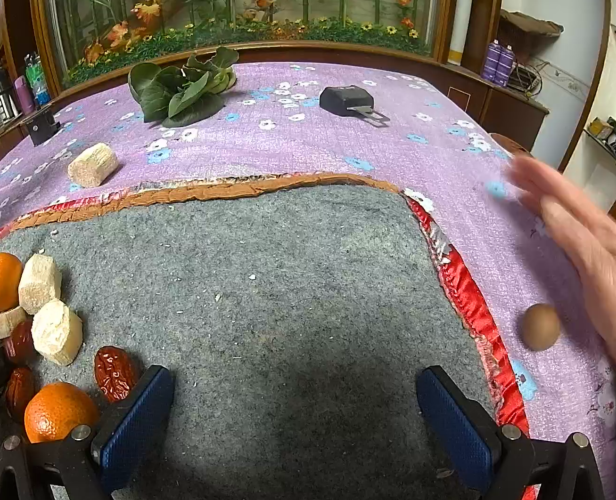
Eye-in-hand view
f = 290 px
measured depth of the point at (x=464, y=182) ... 22 centimeters
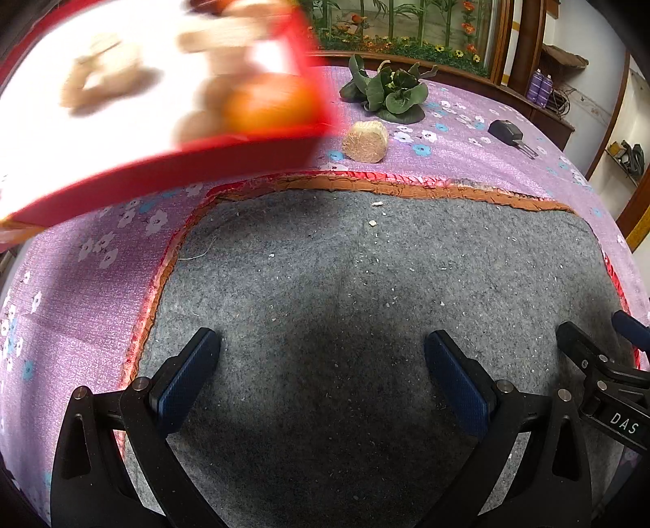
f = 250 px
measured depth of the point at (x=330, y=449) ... 8 centimeters
